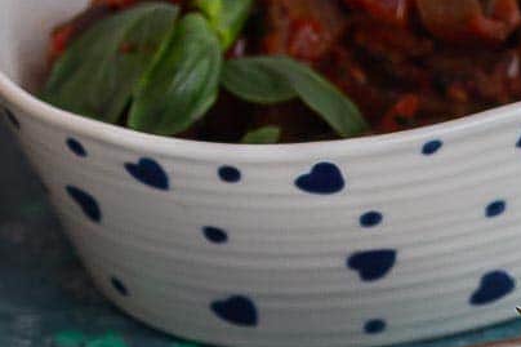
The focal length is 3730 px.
Tell me the distance between the camera and the basil sprig garnish at (x=186, y=61). Say it as you would aloud.
seventy-nine centimetres
distance camera the basil leaf at (x=290, y=88)
Say it as you would aloud.
seventy-nine centimetres
What depth would a depth sensor at the camera report for point (x=142, y=69)? Say it as you would aloud.
eighty centimetres
How far apart, point to point, are the basil leaf at (x=290, y=88) and the basil sprig garnish at (x=186, y=61)? Say it as you would aloud.
two centimetres
Is point (x=214, y=325) less than 200 centimetres away from where the picture was taken? Return a boolean.
true
Taking depth into account, what's the distance between point (x=35, y=303) and point (x=142, y=69)? Say it as you would aloud.
seven centimetres
